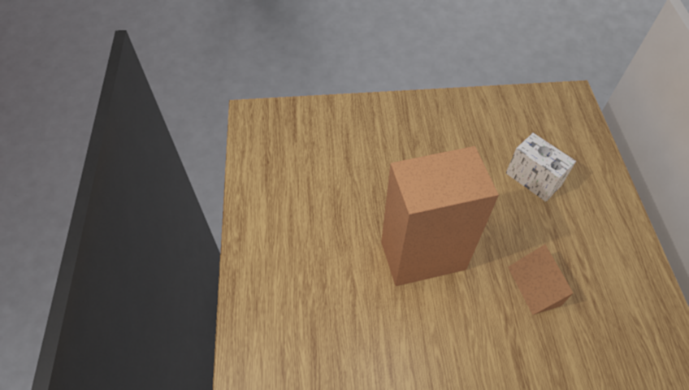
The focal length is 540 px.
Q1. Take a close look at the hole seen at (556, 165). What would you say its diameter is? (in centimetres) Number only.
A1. 2.0

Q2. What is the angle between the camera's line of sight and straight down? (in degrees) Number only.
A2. 33

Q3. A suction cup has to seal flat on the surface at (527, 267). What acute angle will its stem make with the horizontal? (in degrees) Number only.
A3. 44

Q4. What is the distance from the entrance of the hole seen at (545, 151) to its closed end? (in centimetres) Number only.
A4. 2.2

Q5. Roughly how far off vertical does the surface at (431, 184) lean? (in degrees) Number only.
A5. 90

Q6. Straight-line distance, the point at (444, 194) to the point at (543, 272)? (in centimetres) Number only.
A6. 27.9

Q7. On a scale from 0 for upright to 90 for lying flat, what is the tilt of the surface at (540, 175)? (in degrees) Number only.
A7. 0

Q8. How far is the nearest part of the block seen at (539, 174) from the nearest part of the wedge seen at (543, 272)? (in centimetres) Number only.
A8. 12.5

